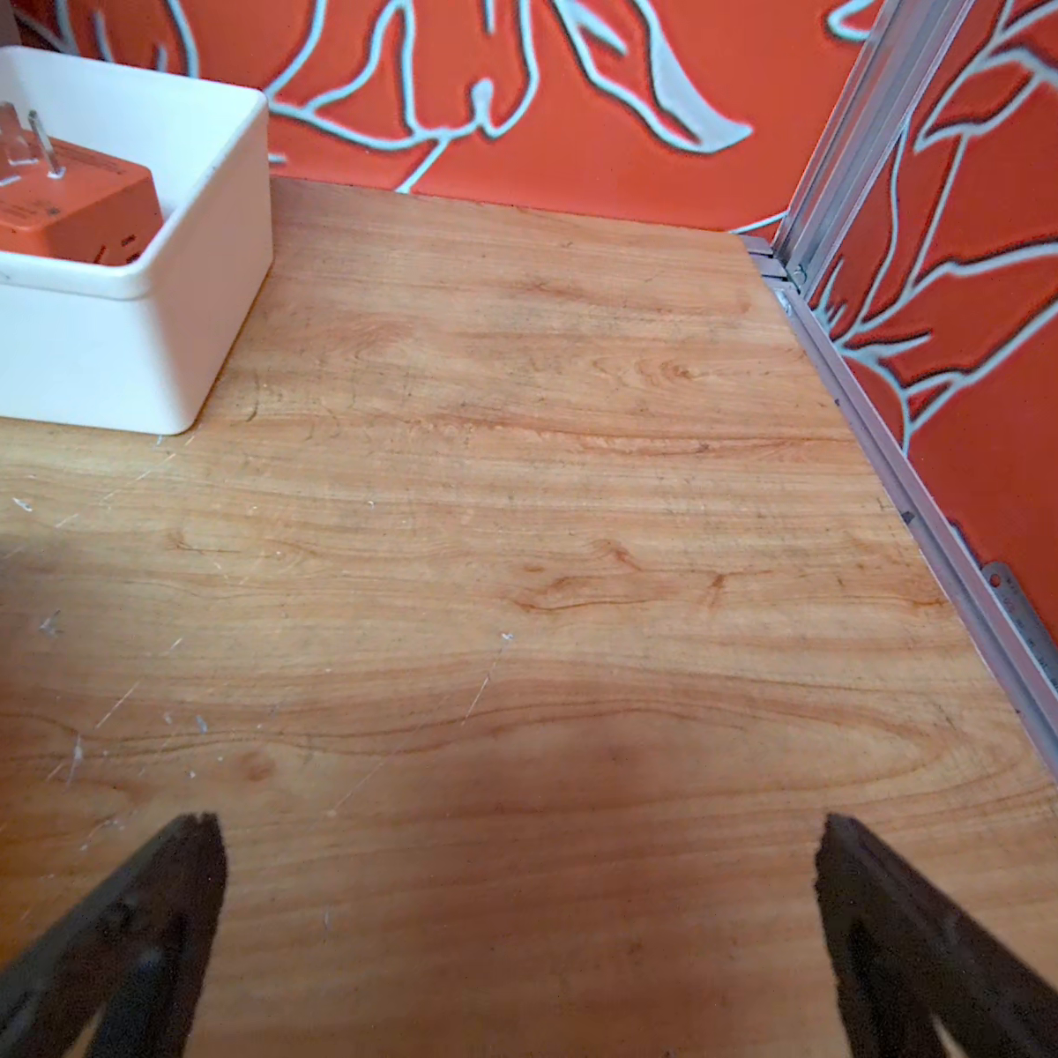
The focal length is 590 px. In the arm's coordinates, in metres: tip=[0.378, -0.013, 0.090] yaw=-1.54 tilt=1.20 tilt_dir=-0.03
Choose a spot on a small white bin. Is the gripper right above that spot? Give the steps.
Small white bin: at (20, 336)
Going straight down, the gripper lands at: (484, 943)
Gap right in the image ≈ -0.168 m
Gap up in the image ≈ 0.145 m
Image right, in the arm's axes = (cos(yaw), sin(yaw)) = (cos(-1.54), sin(-1.54)) = (0.031, -1.000)
Image up, in the arm's axes = (-sin(yaw), cos(yaw)) = (1.000, 0.031)
Move = gap right × image right + gap up × image up = -0.168 × (0.031, -1.000) + 0.145 × (1.000, 0.031) = (0.140, 0.172) m
Target = tip + move = (0.378, -0.013) + (0.140, 0.172) = (0.518, 0.159) m
Length of the move = √(0.140² + 0.172²) = 0.222 m
Lined up (within 0.02 m)? 0.222 ≥ 0.02, so no
